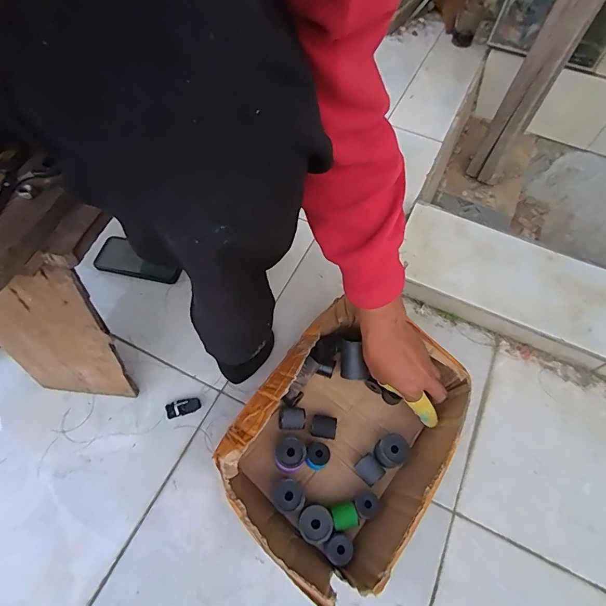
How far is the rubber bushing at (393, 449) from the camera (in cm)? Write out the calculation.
Edge pixels: (373, 451), (409, 451)
True span ≈ 5.5 cm
Span in the image = 409 - 373 = 36 px
Focal length ≈ 380 px
Distance from the camera = focal length * true span / span in the image = 380 * 5.5 / 36 = 58.1 cm
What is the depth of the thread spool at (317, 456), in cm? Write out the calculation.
Edge pixels: (316, 441), (316, 470)
True span ≈ 4.3 cm
Span in the image = 470 - 441 = 29 px
Distance from the camera = focal length * true span / span in the image = 380 * 4.3 / 29 = 56.3 cm
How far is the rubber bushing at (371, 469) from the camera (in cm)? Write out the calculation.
Edge pixels: (360, 458), (378, 481)
True span ≈ 4.4 cm
Span in the image = sqrt((378 - 360)^2 + (481 - 458)^2) = 29 px
Distance from the camera = focal length * true span / span in the image = 380 * 4.4 / 29 = 57.7 cm
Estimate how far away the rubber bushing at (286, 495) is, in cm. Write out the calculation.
Edge pixels: (288, 478), (288, 512)
True span ≈ 4.8 cm
Span in the image = 512 - 478 = 34 px
Distance from the camera = focal length * true span / span in the image = 380 * 4.8 / 34 = 53.6 cm
